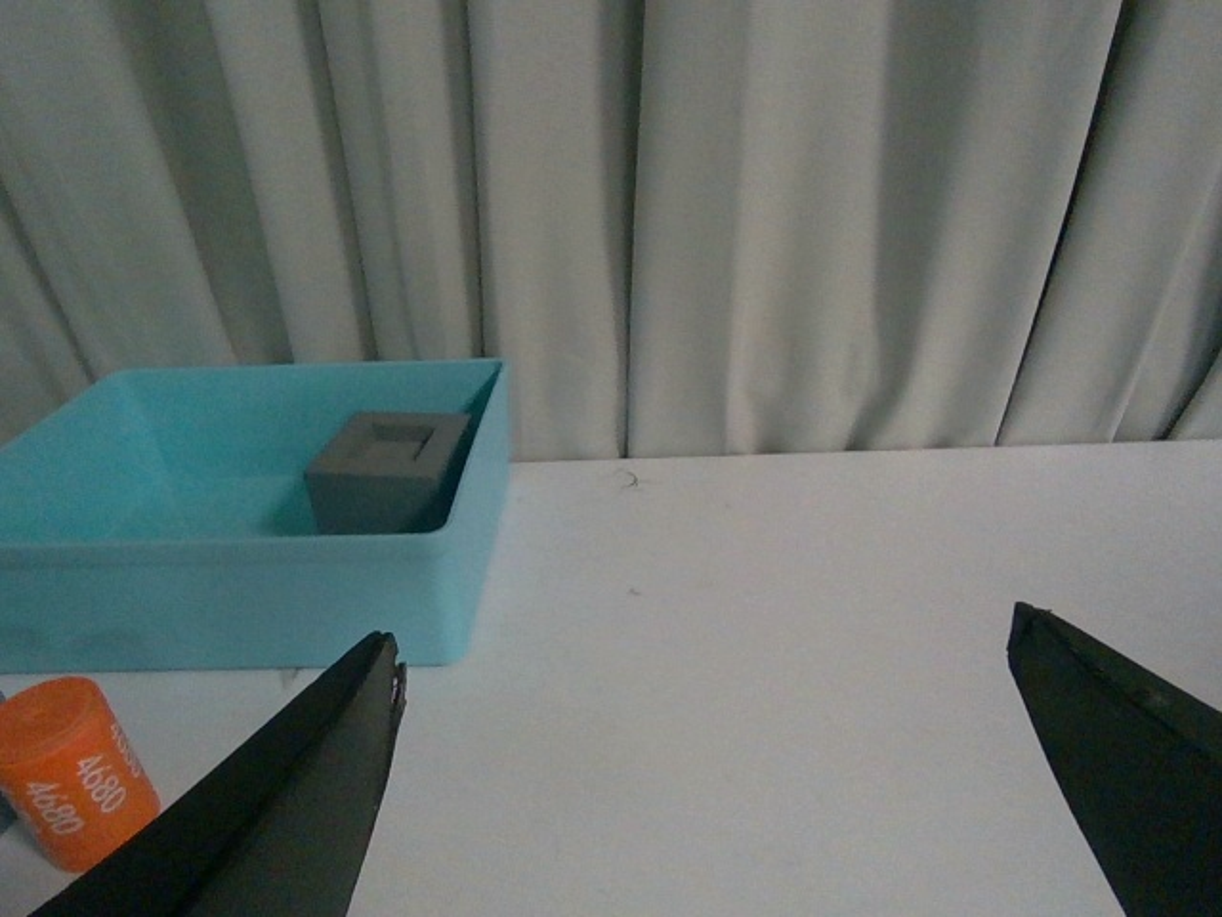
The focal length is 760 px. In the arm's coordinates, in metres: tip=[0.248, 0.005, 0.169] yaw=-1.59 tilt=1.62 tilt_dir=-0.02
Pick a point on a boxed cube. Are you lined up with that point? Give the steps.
Boxed cube: at (382, 478)
Spot straight below the gripper: below the image
Gap right in the image ≈ -0.161 m
Gap up in the image ≈ 0.345 m
Image right, in the arm's axes = (cos(yaw), sin(yaw)) = (cos(-1.59), sin(-1.59)) = (-0.019, -1.000)
Image up, in the arm's axes = (-sin(yaw), cos(yaw)) = (1.000, -0.019)
Move = gap right × image right + gap up × image up = -0.161 × (-0.019, -1.000) + 0.345 × (1.000, -0.019) = (0.348, 0.154) m
Goal = tip + move = (0.248, 0.005) + (0.348, 0.154) = (0.596, 0.159) m
Length of the move = √(0.348² + 0.154²) = 0.381 m
Lined up (within 0.02 m)? 0.381 ≥ 0.02, so no
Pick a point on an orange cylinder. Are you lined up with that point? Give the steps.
Orange cylinder: at (67, 765)
Spot straight below the gripper: below the image
Gap right in the image ≈ -0.245 m
Gap up in the image ≈ 0.144 m
Image right, in the arm's axes = (cos(yaw), sin(yaw)) = (cos(-1.59), sin(-1.59)) = (-0.019, -1.000)
Image up, in the arm's axes = (-sin(yaw), cos(yaw)) = (1.000, -0.019)
Move = gap right × image right + gap up × image up = -0.245 × (-0.019, -1.000) + 0.144 × (1.000, -0.019) = (0.149, 0.242) m
Goal = tip + move = (0.248, 0.005) + (0.149, 0.242) = (0.397, 0.247) m
Length of the move = √(0.149² + 0.242²) = 0.284 m
Lined up (within 0.02 m)? 0.284 ≥ 0.02, so no
